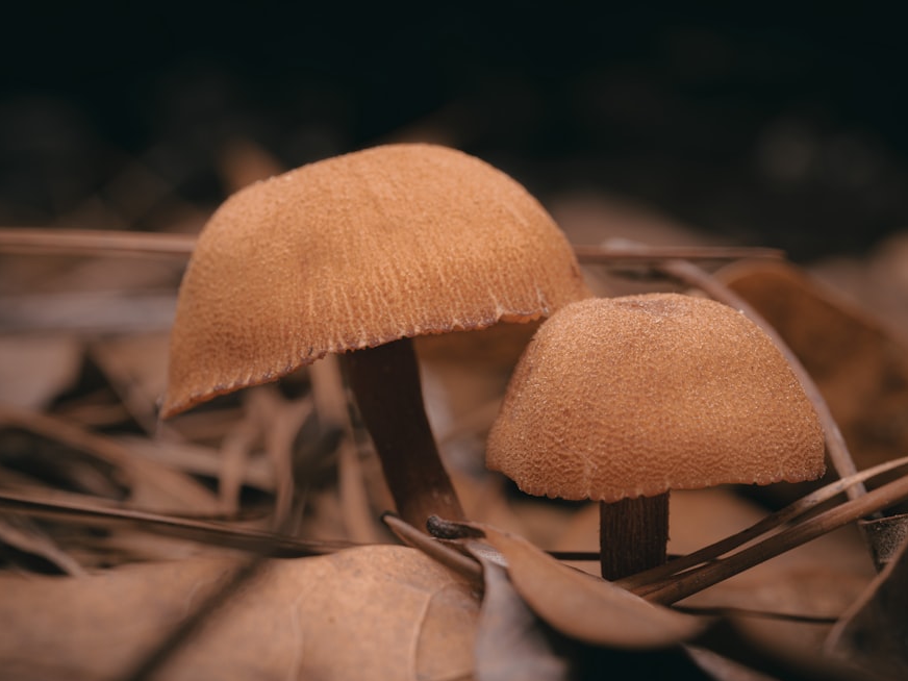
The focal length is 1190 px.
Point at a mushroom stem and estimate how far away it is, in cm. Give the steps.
Pixel: (401, 429)
Edge pixels: (372, 348), (432, 514)
Size in pixels = √((432 - 372)² + (514 - 348)²) = 177 px
True size ≈ 1.4 cm
Depth = focal length × true size / size in pixels = 1190 × 1.4 / 177 = 9.4 cm
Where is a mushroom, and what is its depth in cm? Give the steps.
Pixel: (367, 287)
Edge pixels: (170, 344), (563, 237)
Size in pixels = √((563 - 170)² + (344 - 237)²) = 407 px
True size ≈ 2.8 cm
Depth = focal length × true size / size in pixels = 1190 × 2.8 / 407 = 8.2 cm
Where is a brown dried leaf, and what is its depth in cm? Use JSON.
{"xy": [871, 373], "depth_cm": 10.0}
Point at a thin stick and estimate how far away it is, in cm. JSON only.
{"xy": [767, 525], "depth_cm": 7.7}
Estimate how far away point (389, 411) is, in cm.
9.3
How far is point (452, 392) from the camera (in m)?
0.122
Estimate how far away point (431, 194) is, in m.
0.082
